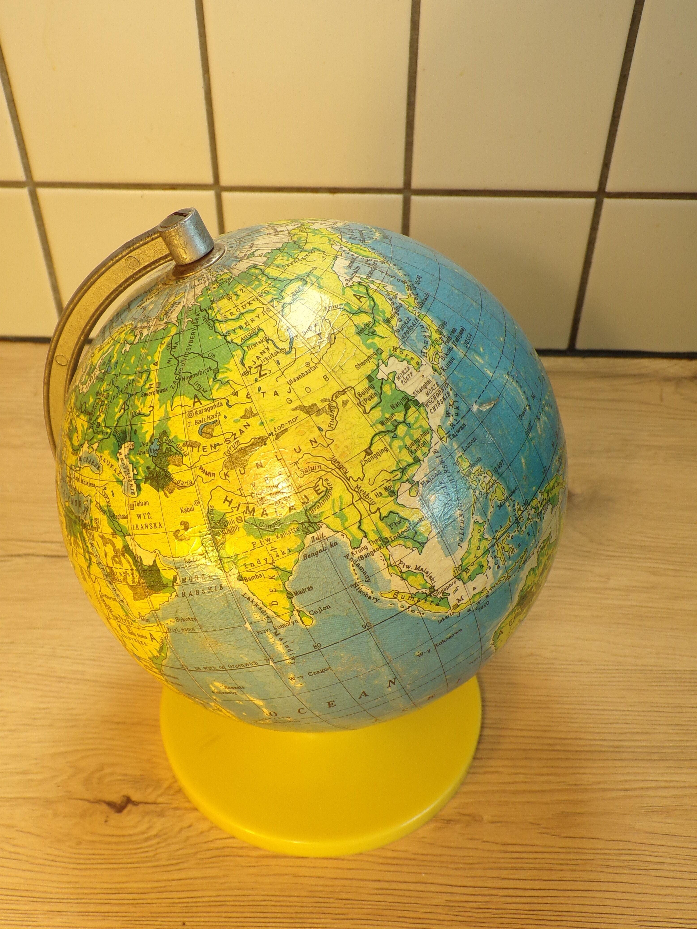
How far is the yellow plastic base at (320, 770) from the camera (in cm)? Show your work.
Opposite edges: (163, 739), (481, 729)
Physical size ≈ 12.8 cm
Size in the image = √((481 − 163)² + (739 − 729)²) = 318 px
Focal length ≈ 950 px
Distance from the camera = focal length × physical size ÷ size in the image = 950 × 12.8 ÷ 318 = 38.2 cm
